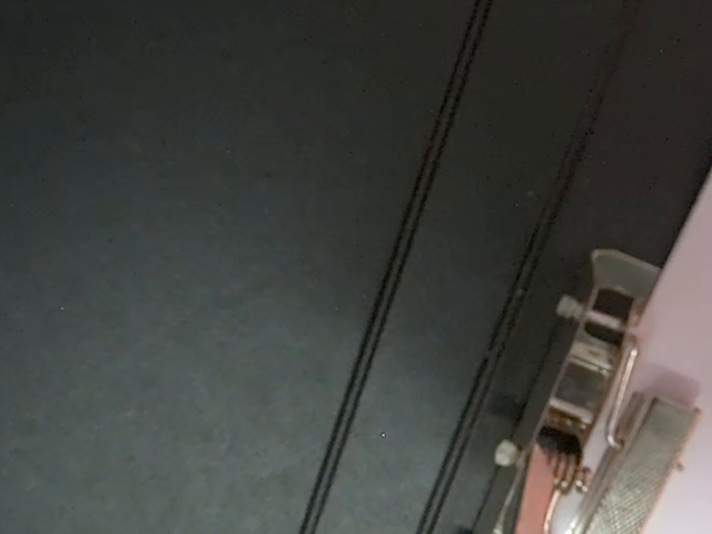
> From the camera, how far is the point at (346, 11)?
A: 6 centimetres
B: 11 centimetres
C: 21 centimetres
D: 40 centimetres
B
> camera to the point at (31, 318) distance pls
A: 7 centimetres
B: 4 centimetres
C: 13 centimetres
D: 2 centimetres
C
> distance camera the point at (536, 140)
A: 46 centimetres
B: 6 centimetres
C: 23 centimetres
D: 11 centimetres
D
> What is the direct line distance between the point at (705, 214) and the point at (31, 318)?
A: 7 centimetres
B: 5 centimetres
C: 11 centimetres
C
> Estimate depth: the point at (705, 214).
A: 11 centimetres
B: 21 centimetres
A
